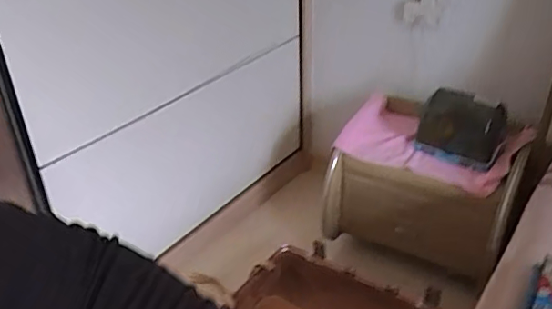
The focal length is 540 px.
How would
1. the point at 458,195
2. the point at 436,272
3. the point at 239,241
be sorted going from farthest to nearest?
the point at 239,241
the point at 436,272
the point at 458,195

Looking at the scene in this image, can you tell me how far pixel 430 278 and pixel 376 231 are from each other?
244 millimetres

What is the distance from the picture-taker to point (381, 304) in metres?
1.613

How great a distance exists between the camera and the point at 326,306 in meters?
1.705

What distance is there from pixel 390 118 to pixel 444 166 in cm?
41.1

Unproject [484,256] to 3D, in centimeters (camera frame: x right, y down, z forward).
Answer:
(65.7, 32.4, 170.2)

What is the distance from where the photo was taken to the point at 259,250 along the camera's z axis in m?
2.132

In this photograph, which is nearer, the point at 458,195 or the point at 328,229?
the point at 458,195

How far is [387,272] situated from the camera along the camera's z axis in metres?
1.979

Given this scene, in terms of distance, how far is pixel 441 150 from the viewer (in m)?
1.753

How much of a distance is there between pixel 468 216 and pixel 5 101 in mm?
1301

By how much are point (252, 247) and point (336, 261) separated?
0.487 metres

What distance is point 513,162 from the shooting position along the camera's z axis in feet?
5.190

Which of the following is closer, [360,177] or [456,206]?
[456,206]

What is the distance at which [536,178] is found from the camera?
1.551 meters

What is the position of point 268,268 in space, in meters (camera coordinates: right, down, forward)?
(-0.026, 0.385, 1.817)

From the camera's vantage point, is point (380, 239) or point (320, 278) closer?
point (320, 278)

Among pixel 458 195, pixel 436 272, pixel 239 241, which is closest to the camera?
pixel 458 195

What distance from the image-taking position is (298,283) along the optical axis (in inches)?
69.98

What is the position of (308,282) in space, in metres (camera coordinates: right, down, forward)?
(0.106, 0.418, 1.761)

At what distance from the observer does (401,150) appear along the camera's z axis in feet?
6.232

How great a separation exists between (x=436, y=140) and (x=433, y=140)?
0.012 meters

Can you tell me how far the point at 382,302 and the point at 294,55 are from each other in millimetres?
1067
